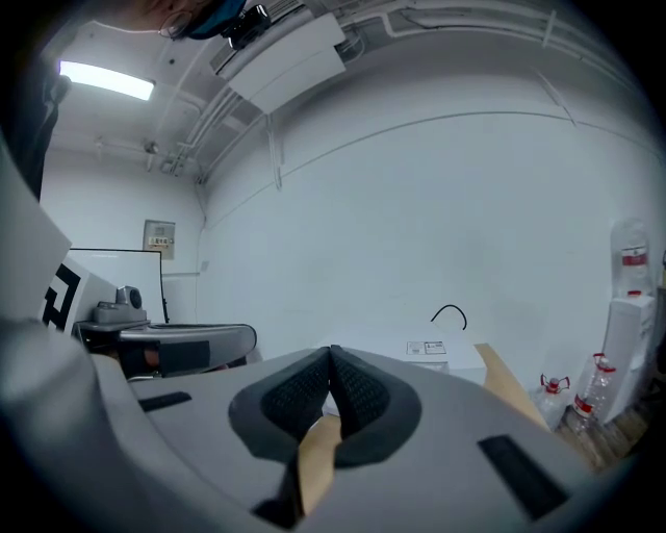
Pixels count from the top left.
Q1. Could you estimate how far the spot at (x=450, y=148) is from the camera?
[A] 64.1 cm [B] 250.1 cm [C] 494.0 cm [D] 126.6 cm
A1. A

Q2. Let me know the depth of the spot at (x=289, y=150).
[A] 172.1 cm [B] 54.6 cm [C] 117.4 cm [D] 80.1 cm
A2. C

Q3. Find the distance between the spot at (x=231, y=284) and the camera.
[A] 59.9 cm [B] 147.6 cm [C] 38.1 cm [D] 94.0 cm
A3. B

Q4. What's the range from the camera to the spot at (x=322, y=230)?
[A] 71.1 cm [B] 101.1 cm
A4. B

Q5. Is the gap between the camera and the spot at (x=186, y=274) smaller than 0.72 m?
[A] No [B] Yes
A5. A

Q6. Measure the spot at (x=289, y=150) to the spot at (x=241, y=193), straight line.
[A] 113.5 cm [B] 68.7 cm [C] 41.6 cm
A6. B

